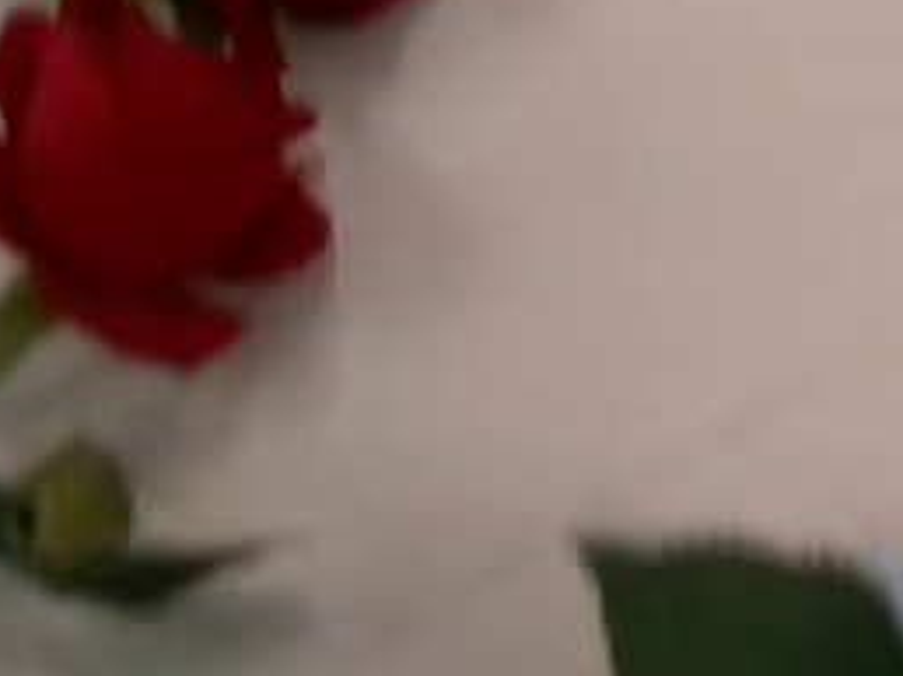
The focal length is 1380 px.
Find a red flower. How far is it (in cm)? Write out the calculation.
Pixel: (117, 173)
Endpoints: (0, 32), (256, 282)
Apparent size = √((256 − 0)² + (282 − 32)²) = 358 px
True size ≈ 8.1 cm
Depth = focal length × true size ÷ apparent size = 1380 × 8.1 ÷ 358 = 31.2 cm
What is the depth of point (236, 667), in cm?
30.8
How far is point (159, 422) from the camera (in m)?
0.337
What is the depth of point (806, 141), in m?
0.326
